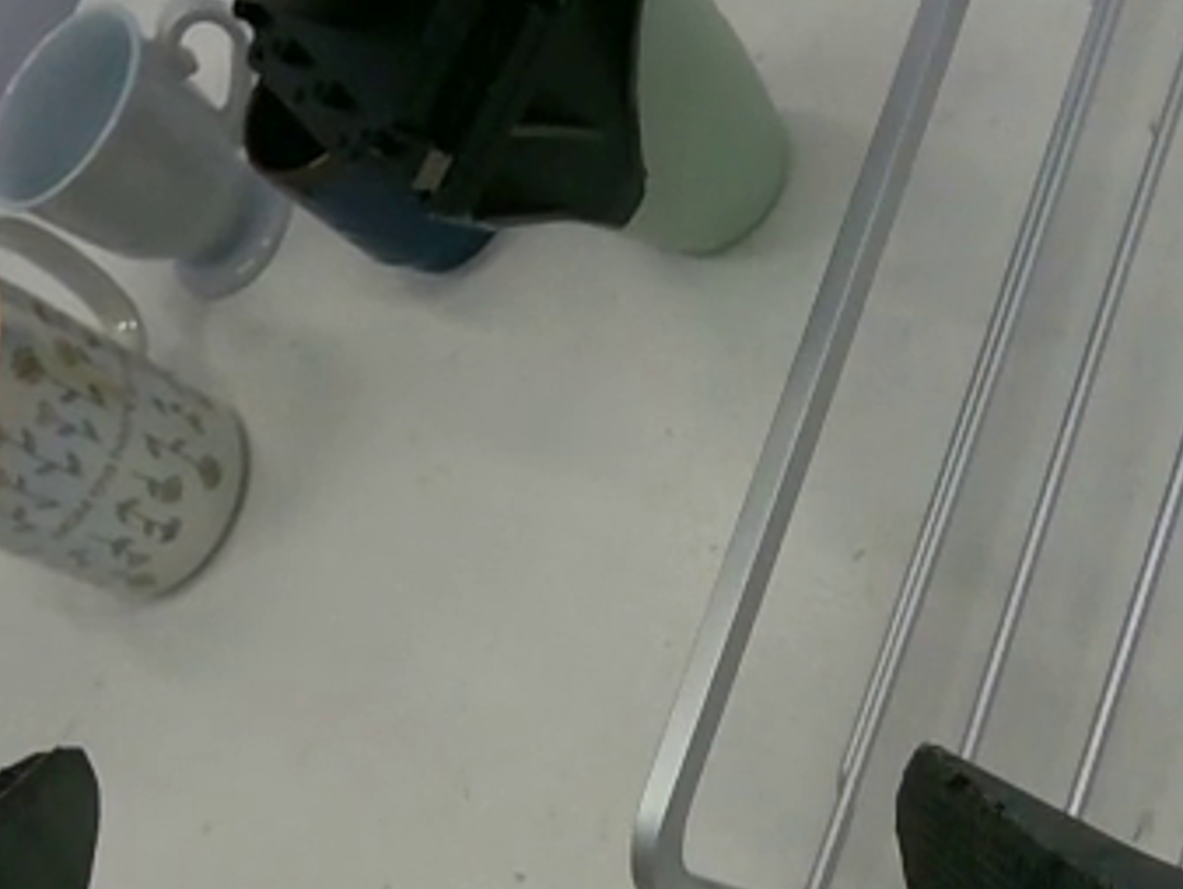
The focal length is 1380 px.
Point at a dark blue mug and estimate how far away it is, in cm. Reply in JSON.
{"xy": [358, 201], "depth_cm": 45.3}
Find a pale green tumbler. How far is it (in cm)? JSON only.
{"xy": [719, 148], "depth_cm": 37.8}
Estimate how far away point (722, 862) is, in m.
0.372
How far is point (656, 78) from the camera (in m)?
0.351
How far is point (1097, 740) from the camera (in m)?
0.324
